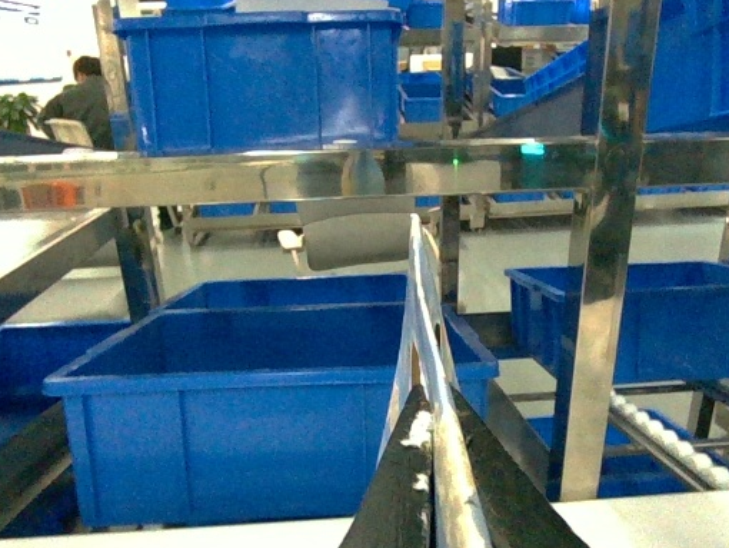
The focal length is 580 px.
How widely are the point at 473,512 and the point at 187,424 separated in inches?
22.73

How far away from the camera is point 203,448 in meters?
0.604

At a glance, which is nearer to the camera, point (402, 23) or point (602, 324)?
point (602, 324)

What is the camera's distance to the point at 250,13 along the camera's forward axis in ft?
2.216

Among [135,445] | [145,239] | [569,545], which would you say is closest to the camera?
[569,545]

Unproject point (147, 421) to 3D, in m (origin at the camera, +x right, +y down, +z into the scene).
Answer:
(-0.221, 0.151, 0.596)

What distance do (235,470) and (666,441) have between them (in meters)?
0.573

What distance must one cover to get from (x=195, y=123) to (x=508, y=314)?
2.673 ft

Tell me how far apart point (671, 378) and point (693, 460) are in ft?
0.993

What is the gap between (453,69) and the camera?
1.066 metres

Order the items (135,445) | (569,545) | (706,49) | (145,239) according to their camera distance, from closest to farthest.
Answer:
(569,545) < (706,49) < (135,445) < (145,239)

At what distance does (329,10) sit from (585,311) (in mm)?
453

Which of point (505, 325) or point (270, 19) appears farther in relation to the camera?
point (505, 325)

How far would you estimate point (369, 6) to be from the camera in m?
0.708

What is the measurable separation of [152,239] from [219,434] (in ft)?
2.201

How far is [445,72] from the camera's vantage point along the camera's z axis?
1.083 meters

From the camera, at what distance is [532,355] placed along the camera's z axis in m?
1.143

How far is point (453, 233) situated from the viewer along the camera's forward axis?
1180mm

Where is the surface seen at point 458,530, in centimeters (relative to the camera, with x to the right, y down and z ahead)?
(1.1, 3.1, 6.9)

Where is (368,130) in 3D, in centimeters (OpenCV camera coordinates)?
(0.5, -18.1, 72.9)

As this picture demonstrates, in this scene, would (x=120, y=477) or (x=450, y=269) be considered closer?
(x=120, y=477)

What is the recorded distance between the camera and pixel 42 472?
78.3cm

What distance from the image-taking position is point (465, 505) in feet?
0.233
